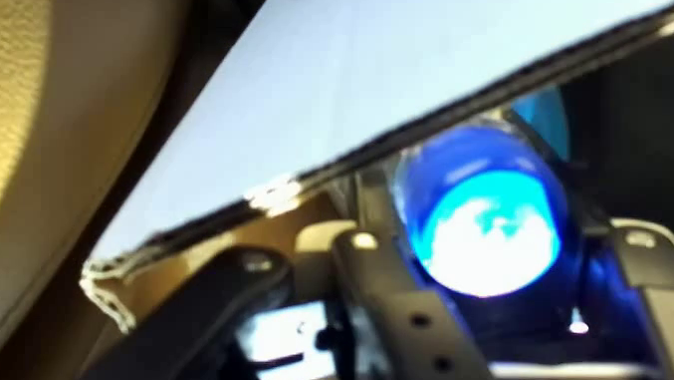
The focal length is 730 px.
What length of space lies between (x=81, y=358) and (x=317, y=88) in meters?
0.084

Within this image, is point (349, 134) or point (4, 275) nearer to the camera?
point (349, 134)

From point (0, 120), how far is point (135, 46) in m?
0.072

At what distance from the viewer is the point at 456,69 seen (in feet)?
0.373

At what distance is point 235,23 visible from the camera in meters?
0.308

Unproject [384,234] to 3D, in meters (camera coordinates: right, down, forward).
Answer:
(0.009, 0.008, 0.134)

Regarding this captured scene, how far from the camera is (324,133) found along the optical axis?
0.388 feet

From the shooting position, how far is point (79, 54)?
0.168 m

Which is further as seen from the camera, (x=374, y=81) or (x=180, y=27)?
(x=180, y=27)

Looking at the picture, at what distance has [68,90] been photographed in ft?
0.530

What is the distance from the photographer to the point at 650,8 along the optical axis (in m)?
0.095

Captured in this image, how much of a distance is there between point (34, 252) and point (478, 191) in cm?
9.2

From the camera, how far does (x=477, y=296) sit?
14.6 cm

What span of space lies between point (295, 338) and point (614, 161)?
10.6 cm

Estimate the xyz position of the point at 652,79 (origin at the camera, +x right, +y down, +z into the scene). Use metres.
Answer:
(0.081, -0.028, 0.187)

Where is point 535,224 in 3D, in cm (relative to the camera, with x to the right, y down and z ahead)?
(3.8, 0.7, 14.1)

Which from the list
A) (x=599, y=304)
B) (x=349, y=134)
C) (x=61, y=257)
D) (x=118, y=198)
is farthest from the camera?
(x=118, y=198)

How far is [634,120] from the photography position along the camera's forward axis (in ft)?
0.609

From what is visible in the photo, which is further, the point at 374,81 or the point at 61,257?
the point at 61,257

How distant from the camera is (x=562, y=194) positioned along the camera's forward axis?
14.7 centimetres

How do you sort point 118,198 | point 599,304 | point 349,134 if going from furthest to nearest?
point 118,198
point 599,304
point 349,134

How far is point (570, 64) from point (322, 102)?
4.8cm

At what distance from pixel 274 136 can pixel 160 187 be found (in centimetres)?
2.4
